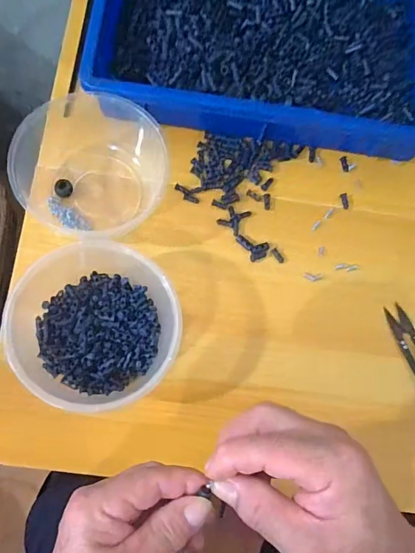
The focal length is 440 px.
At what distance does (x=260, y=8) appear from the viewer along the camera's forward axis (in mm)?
515

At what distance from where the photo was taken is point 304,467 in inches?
8.62

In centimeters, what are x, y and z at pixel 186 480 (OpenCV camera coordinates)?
(-1.2, 12.2, 24.6)

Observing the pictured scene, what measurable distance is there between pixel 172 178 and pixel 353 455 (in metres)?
0.33

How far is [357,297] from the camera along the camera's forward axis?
1.474ft

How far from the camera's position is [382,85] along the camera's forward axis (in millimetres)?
519

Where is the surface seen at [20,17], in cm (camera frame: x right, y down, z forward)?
(-26.3, -35.7, 64.2)

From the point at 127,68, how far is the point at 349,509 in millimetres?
456

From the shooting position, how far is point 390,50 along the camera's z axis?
0.54m

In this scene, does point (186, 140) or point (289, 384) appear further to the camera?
point (186, 140)

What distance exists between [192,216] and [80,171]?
0.13m

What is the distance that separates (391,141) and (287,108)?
113 millimetres

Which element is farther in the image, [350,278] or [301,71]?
[301,71]

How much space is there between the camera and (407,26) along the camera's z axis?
0.55 m

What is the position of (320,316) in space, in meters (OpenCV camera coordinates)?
(0.110, 0.042, 0.439)

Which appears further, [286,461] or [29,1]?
[29,1]

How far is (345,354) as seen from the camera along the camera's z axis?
1.410 ft

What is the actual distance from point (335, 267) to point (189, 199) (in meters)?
0.16

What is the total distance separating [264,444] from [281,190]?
31.2 centimetres

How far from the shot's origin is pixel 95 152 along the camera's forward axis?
1.547ft

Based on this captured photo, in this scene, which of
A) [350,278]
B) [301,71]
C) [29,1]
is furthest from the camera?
[29,1]

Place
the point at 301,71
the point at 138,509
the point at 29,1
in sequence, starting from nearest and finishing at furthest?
the point at 138,509, the point at 301,71, the point at 29,1

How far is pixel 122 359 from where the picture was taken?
38.3 cm
